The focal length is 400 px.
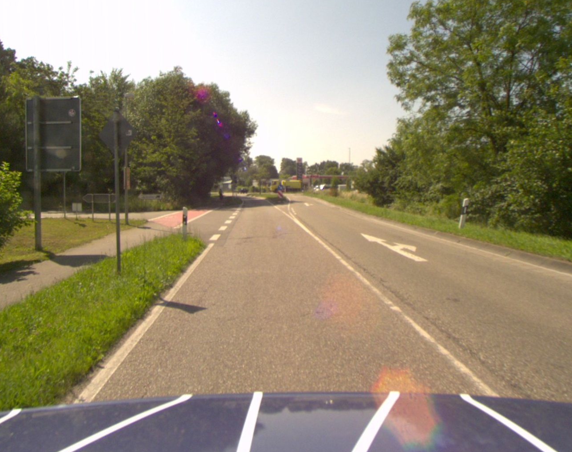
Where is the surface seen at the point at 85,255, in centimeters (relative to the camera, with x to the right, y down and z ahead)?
(-570, 81, 1112)

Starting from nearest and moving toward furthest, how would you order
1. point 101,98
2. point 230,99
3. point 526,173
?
point 526,173 < point 101,98 < point 230,99

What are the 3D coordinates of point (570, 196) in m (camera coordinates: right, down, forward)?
(7.66, -0.84, 11.50)

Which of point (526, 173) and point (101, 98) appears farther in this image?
point (101, 98)

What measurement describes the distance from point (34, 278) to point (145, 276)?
3.26m

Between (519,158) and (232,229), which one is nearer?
(519,158)

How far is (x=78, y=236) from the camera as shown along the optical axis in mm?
15633

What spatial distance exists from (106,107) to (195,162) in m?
9.50

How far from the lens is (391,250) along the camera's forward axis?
34.7 ft

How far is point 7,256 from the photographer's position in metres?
11.2

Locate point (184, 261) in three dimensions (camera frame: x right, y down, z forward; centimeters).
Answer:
(-219, 73, 851)

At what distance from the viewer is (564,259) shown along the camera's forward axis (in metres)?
8.00

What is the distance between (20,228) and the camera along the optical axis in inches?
388

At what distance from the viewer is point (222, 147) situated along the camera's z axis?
41.5 m

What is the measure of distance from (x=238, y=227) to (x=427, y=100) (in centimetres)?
897

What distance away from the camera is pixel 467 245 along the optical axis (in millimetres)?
10411

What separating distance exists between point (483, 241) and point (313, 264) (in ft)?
14.8

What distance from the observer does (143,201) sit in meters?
29.8

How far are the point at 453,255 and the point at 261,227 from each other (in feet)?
28.4

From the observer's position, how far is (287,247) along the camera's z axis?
11.1 meters

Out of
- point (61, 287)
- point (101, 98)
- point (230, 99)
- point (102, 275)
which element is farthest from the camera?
point (230, 99)

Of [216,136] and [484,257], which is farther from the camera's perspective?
[216,136]

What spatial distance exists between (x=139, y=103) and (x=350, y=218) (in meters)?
30.6
